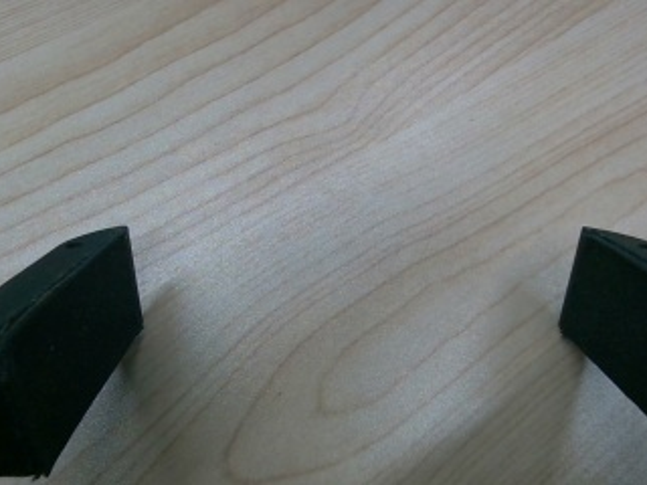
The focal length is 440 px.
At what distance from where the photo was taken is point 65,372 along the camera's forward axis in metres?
0.06

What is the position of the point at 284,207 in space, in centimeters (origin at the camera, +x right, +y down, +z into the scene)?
(-1.0, -0.9, 10.6)

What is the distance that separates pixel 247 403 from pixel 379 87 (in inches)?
3.49

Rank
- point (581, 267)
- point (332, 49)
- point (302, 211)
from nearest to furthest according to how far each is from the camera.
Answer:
point (581, 267)
point (302, 211)
point (332, 49)

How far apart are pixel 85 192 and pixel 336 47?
0.08 meters

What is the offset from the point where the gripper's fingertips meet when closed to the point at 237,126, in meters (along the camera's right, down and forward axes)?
(-0.030, -0.037, 0.003)

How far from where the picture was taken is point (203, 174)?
110mm

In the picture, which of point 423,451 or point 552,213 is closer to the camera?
point 423,451

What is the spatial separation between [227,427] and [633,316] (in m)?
0.07

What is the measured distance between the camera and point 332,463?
8.4cm

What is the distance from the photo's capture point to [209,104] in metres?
0.12

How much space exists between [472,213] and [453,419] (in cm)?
4.8

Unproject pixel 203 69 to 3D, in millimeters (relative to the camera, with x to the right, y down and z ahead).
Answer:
(-34, -50, 124)

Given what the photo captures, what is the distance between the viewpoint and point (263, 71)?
4.88 inches

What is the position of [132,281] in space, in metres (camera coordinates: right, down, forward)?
(-0.036, 0.007, 0.081)

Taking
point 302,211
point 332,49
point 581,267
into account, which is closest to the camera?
point 581,267

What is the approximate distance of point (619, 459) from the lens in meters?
0.09

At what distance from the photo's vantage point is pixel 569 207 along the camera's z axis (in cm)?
10.8

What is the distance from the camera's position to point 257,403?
3.46 inches

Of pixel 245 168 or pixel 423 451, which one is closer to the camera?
pixel 423 451

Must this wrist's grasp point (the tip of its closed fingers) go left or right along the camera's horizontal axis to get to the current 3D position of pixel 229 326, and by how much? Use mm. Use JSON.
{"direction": "left", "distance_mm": 28}

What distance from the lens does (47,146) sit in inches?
4.42

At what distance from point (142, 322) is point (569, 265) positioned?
0.10 meters

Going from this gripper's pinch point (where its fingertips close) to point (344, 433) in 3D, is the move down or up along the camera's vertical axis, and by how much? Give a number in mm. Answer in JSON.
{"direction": "down", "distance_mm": 31}

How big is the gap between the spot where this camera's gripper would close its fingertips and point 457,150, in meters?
0.04

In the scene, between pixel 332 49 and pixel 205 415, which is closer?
pixel 205 415

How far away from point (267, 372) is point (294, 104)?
71 millimetres
